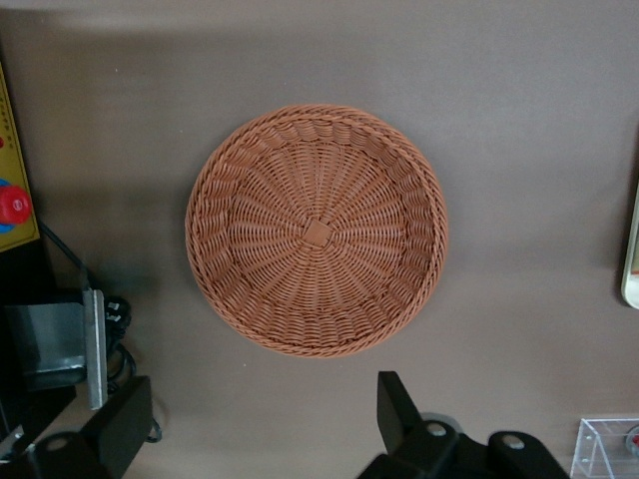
What's the z-distance of the basket located at (317, 231) from the camera?
[A] 1.16 meters
[B] 0.74 meters
[C] 0.48 meters
=> C
What's the z-distance of the point at (309, 279) from the camera?
[A] 1.08 meters
[B] 0.23 meters
[C] 0.50 meters
=> C
What's the z-distance of the point at (565, 87) from the camera?
[A] 0.84 meters
[B] 0.24 meters
[C] 0.13 meters
[D] 0.45 meters
=> D
What's the z-distance of the point at (316, 327) from the camera?
[A] 0.50 meters
[B] 1.37 meters
[C] 0.70 meters
[D] 0.98 meters
=> A
What's the z-distance of the point at (146, 460) from the camera?
[A] 0.27 meters
[B] 0.40 meters
[C] 0.58 meters
=> C
What's the z-distance of the point at (75, 277) from the camera?
[A] 3.38 meters
[B] 0.50 meters
[C] 1.79 meters
[D] 0.95 meters
=> B
Camera distance of the point at (490, 150)?
[A] 0.32 meters
[B] 0.46 meters
[C] 0.22 meters
[D] 0.15 meters
=> B
